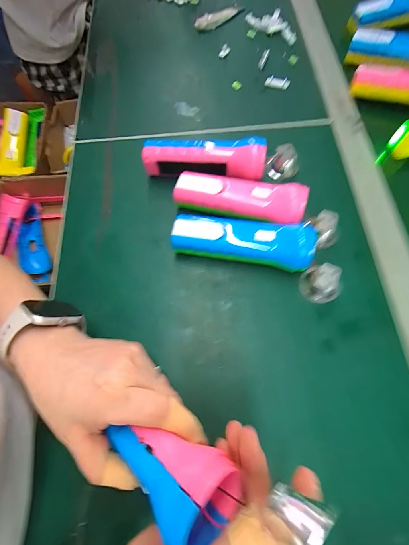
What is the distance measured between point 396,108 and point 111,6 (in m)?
0.598

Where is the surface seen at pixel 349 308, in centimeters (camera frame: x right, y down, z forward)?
(16.6, 4.2, 29.8)

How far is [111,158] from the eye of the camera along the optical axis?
392 mm

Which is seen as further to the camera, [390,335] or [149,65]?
[149,65]

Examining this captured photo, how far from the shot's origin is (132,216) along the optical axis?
0.345m

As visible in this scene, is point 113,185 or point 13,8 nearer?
point 113,185

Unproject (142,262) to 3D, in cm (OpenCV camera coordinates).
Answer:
(-7.7, -1.2, 32.5)

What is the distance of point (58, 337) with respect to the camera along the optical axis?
21.9cm

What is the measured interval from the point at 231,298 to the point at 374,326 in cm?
16.2

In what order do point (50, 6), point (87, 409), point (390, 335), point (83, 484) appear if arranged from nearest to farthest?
1. point (87, 409)
2. point (83, 484)
3. point (390, 335)
4. point (50, 6)

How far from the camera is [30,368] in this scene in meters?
0.192

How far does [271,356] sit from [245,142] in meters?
0.258

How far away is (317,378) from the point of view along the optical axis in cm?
27.1

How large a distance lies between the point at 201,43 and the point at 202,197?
0.363 meters

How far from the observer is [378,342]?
0.921ft

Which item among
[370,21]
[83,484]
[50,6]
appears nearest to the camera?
[83,484]

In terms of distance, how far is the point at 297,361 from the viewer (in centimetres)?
27.6

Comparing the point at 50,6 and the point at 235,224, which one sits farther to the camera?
the point at 50,6

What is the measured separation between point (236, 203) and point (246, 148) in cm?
7.0

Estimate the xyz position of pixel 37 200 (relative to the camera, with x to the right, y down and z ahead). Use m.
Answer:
(-0.346, -0.149, 0.539)

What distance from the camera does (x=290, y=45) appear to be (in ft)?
1.433

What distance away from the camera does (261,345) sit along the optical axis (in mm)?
284

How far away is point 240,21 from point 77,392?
0.628m
